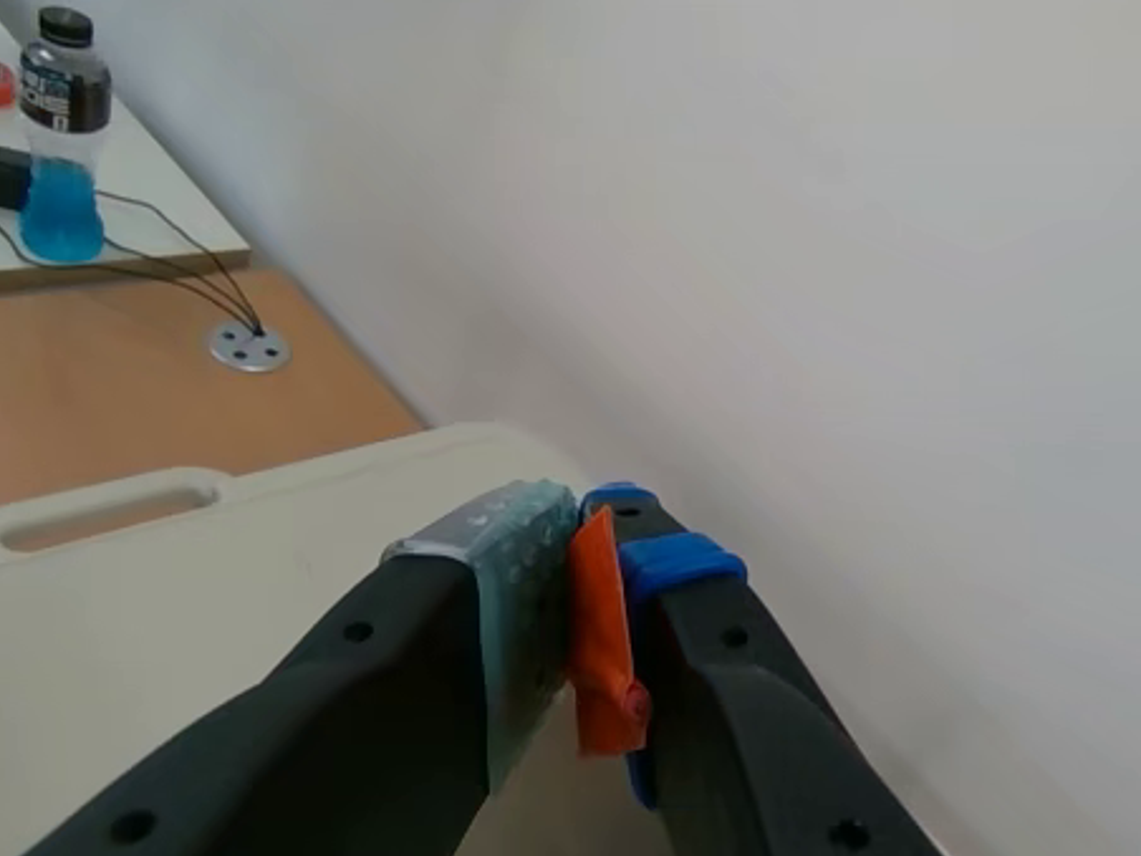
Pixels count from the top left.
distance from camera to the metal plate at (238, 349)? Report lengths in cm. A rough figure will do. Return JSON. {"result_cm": 93}
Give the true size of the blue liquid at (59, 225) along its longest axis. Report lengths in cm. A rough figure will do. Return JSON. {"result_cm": 9}
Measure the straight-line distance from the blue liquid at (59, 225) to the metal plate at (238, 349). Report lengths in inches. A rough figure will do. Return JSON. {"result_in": 8}
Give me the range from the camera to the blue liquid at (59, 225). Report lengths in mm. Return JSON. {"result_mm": 898}
